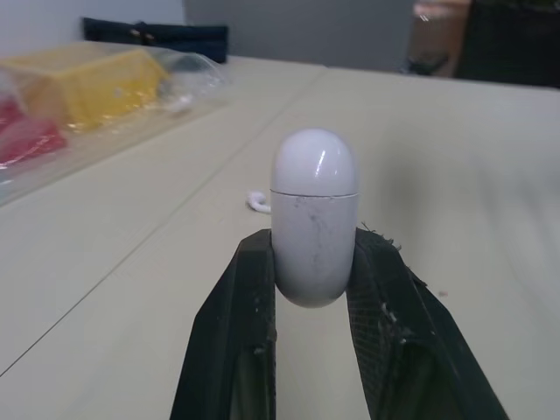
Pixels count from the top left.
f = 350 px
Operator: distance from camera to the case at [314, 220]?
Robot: It's 7.4 centimetres away.
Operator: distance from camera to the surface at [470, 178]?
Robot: Roughly 32.2 centimetres.
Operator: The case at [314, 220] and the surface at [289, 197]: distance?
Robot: I'd say 0.7 centimetres.
